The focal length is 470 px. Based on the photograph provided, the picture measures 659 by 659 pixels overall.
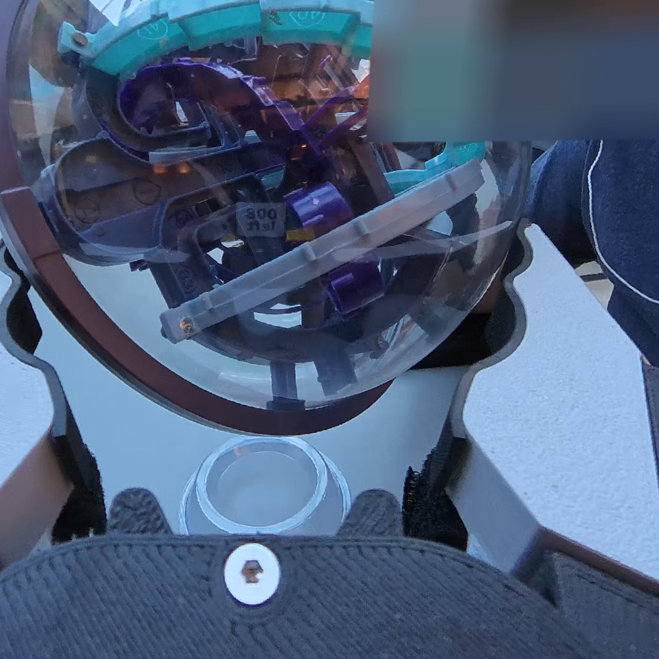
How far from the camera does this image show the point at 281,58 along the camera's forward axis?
0.095 m

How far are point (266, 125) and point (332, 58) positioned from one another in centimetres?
2.1

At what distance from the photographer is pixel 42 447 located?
2.61 inches

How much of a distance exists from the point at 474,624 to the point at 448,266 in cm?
7.5

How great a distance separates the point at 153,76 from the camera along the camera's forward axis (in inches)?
3.60

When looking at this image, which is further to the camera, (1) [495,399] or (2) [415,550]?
(1) [495,399]

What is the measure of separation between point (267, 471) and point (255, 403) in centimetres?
25.3

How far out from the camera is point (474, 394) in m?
0.081

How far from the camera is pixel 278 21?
9.2 cm

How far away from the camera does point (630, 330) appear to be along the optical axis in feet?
1.347

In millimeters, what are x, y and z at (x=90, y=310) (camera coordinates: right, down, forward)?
(-50, -4, 93)

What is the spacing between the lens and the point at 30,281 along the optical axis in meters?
0.094

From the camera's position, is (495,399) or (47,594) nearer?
(47,594)

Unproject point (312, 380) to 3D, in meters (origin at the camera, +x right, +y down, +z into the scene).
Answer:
(-0.005, 0.011, 0.114)

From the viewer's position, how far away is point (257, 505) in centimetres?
32.9

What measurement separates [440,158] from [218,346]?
0.065 m

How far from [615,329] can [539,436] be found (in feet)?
0.108

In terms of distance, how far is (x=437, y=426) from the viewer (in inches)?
15.90

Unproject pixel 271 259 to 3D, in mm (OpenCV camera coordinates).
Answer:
(-14, -16, 103)
